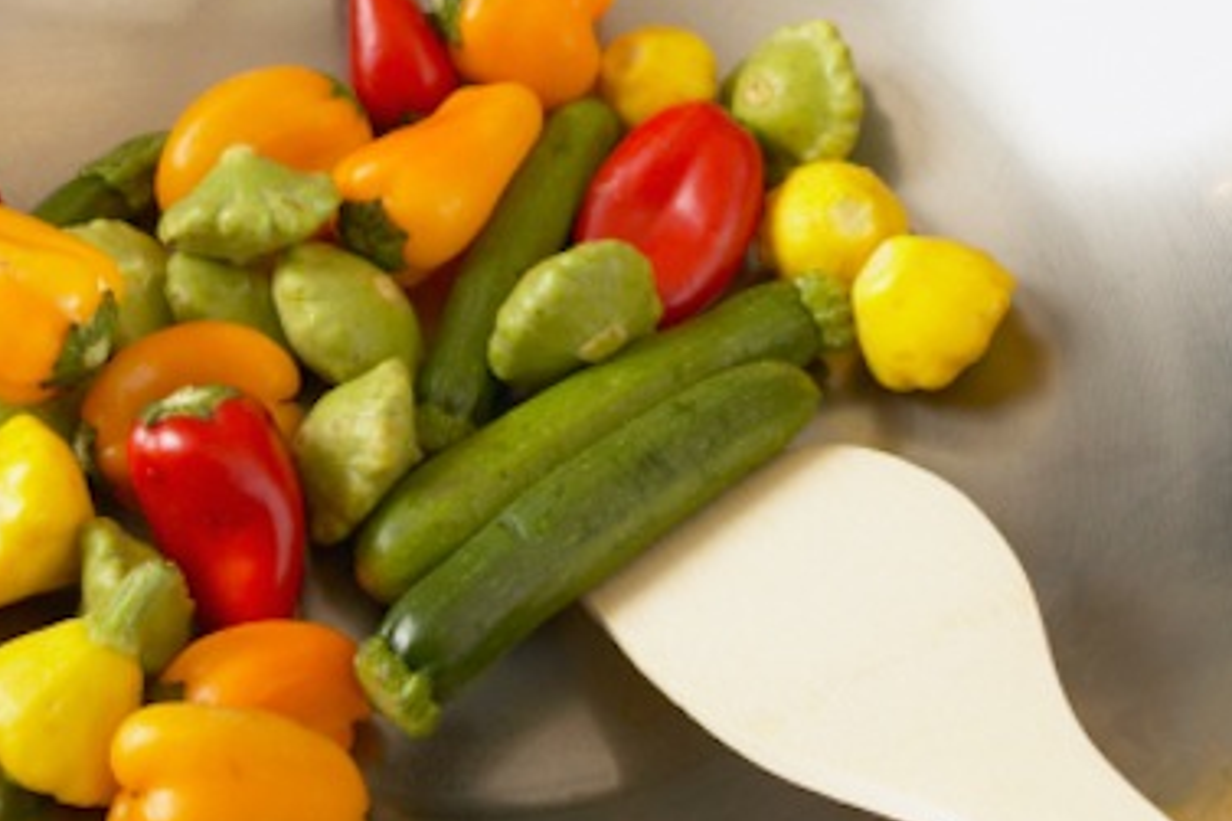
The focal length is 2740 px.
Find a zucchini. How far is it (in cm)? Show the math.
Location: (570, 426)
Edge pixels: (354, 557), (805, 289)
Size in pixels = sqrt((805 - 354)**2 + (557 - 289)**2) = 525 px
Actual size ~ 11.0 cm
Distance = focal length * actual size / size in pixels = 2740 * 11.0 / 525 = 57.4 cm
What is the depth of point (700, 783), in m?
0.540
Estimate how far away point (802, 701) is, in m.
0.527
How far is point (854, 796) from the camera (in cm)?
51.2
